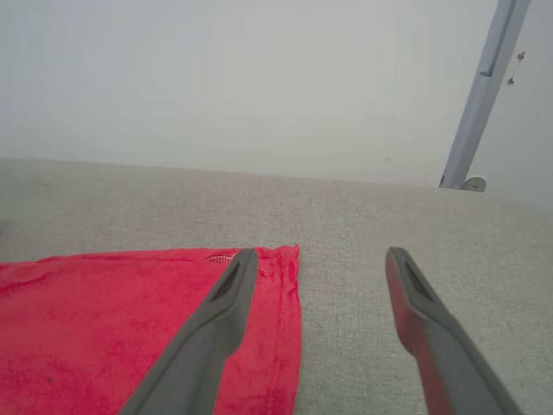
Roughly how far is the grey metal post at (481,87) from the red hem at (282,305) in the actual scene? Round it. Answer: 19 in
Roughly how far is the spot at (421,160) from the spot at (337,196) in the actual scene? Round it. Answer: 11 in
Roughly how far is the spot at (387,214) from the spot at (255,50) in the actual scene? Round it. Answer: 12 in
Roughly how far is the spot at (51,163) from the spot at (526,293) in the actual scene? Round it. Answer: 23 in
